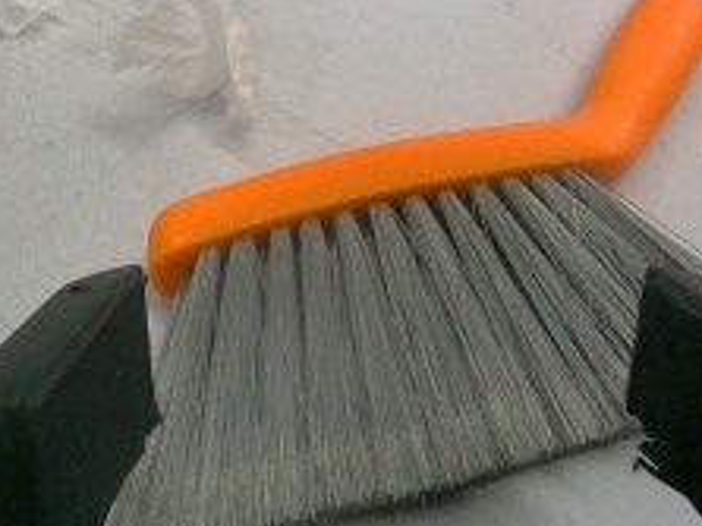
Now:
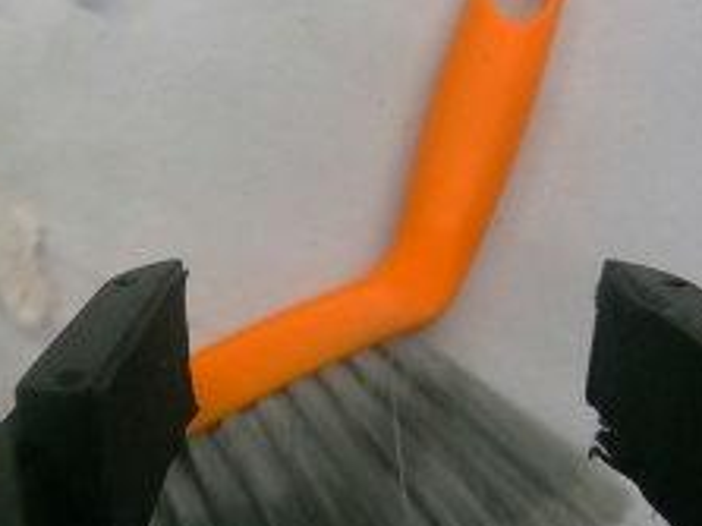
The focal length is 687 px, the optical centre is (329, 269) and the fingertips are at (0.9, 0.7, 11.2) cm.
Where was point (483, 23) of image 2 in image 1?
out of view
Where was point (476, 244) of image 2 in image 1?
[649, 136]
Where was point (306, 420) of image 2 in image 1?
[486, 219]
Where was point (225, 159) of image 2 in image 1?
[421, 61]
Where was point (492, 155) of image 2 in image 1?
[667, 74]
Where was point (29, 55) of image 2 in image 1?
out of view
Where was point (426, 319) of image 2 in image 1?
[611, 161]
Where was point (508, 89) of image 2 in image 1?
[685, 32]
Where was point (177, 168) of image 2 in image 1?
[379, 61]
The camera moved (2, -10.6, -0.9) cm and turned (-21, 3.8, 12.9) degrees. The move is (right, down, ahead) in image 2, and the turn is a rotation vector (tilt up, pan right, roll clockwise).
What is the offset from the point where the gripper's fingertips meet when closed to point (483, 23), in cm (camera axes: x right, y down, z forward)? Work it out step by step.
Match in image 1: out of view, so can't triangulate
Depth by eye ≈ 17.0 cm
Right of the camera = (x - centre x) * depth / focal length = (483 - 329) * 17.0 / 687 = 3.8 cm
Down from the camera = (y - centre y) * depth / focal length = (23 - 269) * 17.0 / 687 = -6.1 cm
From the fingertips = (right, down, depth) - fingertips = (3.8, -6.1, 17.0) - (0.9, 0.7, 11.2) = (2.9, -6.8, 5.8) cm
Would the fingertips close on that exact spot? no
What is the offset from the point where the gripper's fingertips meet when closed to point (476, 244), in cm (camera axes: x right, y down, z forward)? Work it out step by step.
Match in image 1: (649, 136)
Lens distortion: small
With the camera's turn undone = (649, 136) rotated by (21, -3.8, -12.9) degrees = (572, -228)
Shift in y = -228 - 244 = -472 px
Pixels from centre = -228 - 269 = -497 px
Depth = (focal length * move down - pixels from centre * move ahead) / shift = (687 * (-10.6) - (-497) * (-0.9)) / (-472) = (-7282.2 - 447.3) / (-472) = -7729.5 / (-472) = 16.4 cm
Right of the camera = (x - centre x) * depth / focal length = (476 - 329) * 16.4 / 687 = 3.5 cm
Down from the camera = (y - centre y) * depth / focal length = (244 - 269) * 16.4 / 687 = -0.6 cm
From the fingertips = (right, down, depth) - fingertips = (3.5, -0.6, 16.4) - (0.9, 0.7, 11.2) = (2.6, -1.3, 5.2) cm
Would the fingertips close on that exact spot? no
